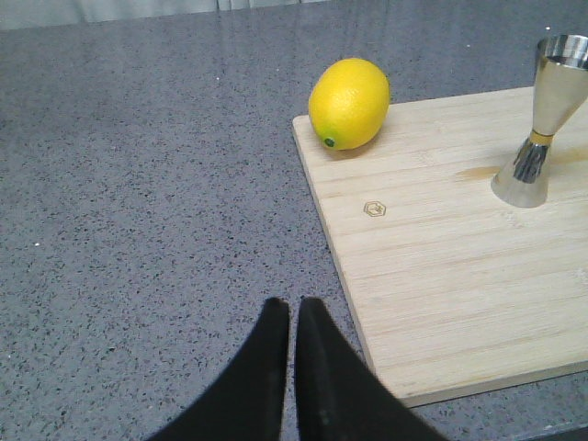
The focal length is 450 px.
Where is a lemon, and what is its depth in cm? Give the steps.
Position in the image: (350, 96)
Edge pixels: (349, 59), (349, 148)
Apparent size = 148 − 59 = 89 px
Physical size ≈ 7.5 cm
Distance = focal length × physical size / apparent size = 450 × 7.5 / 89 = 37.9 cm
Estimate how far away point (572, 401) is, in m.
0.256
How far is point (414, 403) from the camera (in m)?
0.251
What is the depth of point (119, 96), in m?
0.507
